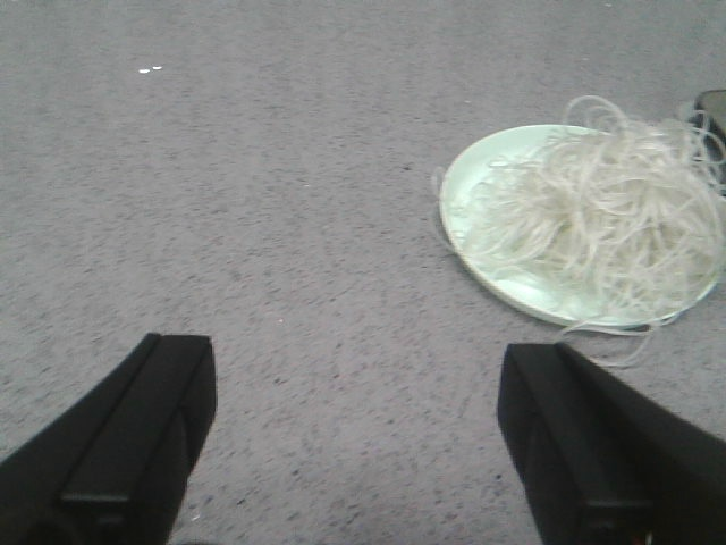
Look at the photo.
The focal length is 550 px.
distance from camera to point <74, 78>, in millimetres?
Approx. 510 millimetres.
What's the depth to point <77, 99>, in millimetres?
Approx. 489 millimetres.
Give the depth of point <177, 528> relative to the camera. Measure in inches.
Approx. 10.5 inches.
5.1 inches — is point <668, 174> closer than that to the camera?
No.
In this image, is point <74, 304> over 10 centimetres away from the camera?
Yes.
